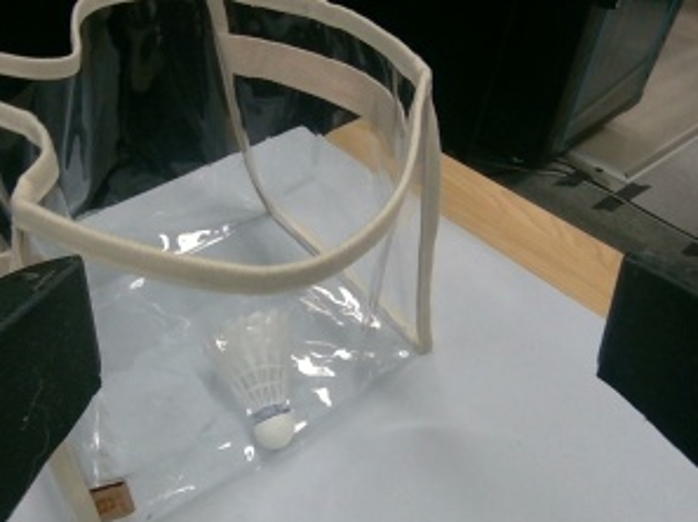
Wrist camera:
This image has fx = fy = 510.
Question: 19 mm of clearance, enough for the white shuttlecock? Return a boolean.
Answer: False

